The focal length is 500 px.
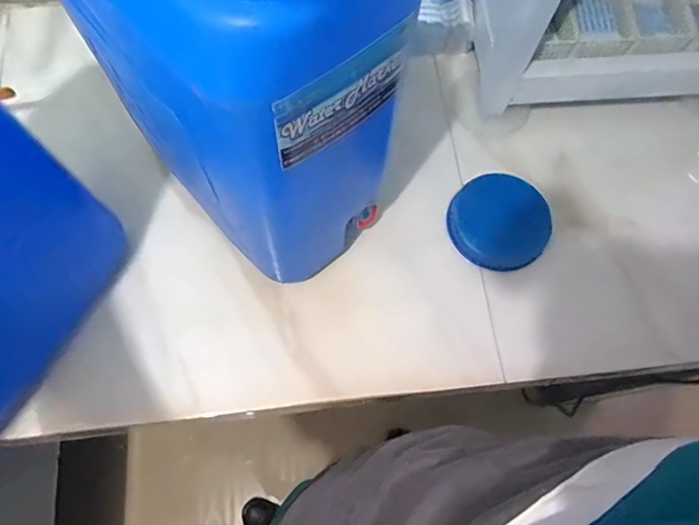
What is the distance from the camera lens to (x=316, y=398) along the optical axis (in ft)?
1.81

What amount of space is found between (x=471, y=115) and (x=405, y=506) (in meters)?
0.50

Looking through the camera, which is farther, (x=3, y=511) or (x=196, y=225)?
(x=3, y=511)

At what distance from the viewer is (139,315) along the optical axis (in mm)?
563

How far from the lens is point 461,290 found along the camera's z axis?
2.030 ft

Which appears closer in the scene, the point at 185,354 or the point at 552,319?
the point at 185,354

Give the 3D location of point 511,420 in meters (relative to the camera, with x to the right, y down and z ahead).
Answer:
(0.400, 0.391, 1.246)

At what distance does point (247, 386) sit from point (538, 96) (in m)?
0.52

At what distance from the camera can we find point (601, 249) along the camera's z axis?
642 millimetres

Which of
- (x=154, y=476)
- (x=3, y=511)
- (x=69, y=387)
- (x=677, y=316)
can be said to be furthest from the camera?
(x=154, y=476)

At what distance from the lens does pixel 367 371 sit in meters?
0.58

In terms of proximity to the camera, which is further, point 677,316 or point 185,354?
point 677,316

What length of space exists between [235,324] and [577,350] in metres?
0.41

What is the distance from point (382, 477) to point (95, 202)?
0.39 m

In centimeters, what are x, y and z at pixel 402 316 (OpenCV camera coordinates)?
(6.5, 6.7, 62.0)

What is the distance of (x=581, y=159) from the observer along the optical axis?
2.176 feet

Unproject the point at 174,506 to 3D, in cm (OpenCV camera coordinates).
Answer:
(-51.0, 71.0, 144.8)

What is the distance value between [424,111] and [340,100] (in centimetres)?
38.8

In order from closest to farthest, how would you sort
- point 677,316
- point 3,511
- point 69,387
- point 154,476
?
1. point 69,387
2. point 677,316
3. point 3,511
4. point 154,476

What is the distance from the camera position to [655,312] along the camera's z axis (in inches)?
24.72

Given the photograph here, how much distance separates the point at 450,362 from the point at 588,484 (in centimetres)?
29.0

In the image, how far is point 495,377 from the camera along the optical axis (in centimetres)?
55.9

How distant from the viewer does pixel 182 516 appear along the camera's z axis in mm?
1451
